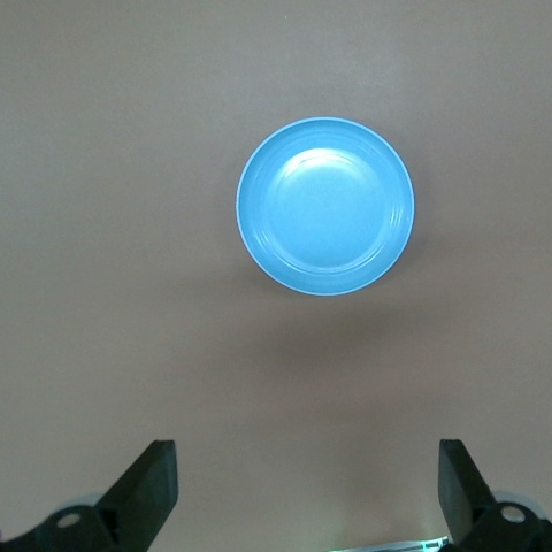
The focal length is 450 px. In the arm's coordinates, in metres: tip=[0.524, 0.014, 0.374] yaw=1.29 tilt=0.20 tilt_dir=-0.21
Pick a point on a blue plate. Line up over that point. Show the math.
Blue plate: at (327, 204)
Going straight down, the gripper lands at: (323, 245)
Offset right in the image: about 0.005 m
Offset up in the image: about 0.047 m
Image right, in the arm's axes = (cos(yaw), sin(yaw)) = (cos(1.29), sin(1.29)) = (0.277, 0.961)
Image up, in the arm's axes = (-sin(yaw), cos(yaw)) = (-0.961, 0.277)
Move = offset right * image right + offset up * image up = 0.005 * (0.277, 0.961) + 0.047 * (-0.961, 0.277) = (-0.044, 0.018) m
New position = tip + move = (0.524, 0.014) + (-0.044, 0.018) = (0.480, 0.032) m
Length of the move = sqrt((-0.044)^2 + 0.018^2) = 0.048 m
Lined up to begin with (within 0.02 m)? 0.048 >= 0.02, so no
